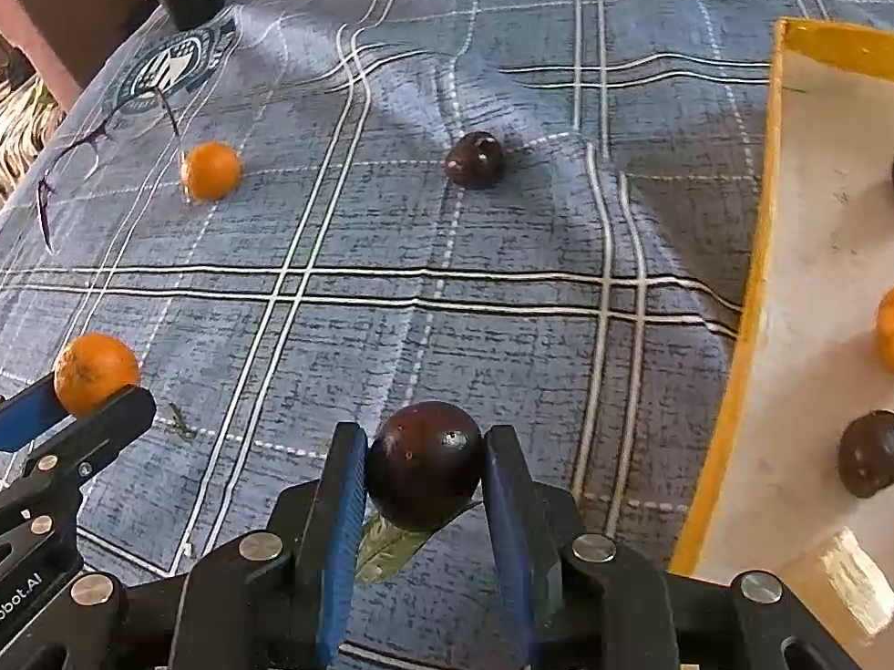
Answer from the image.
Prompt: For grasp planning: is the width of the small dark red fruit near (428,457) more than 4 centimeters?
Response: No

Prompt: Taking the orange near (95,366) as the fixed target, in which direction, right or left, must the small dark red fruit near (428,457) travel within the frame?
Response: Left

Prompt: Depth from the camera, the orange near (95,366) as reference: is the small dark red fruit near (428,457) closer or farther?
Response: Closer

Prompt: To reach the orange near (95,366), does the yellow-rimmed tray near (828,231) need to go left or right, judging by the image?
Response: Left

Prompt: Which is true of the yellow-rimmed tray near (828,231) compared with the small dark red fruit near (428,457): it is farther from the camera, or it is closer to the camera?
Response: Farther

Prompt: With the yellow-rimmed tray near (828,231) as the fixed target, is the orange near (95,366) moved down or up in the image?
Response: Up

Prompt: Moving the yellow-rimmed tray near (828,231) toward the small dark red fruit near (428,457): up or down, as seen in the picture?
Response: Down

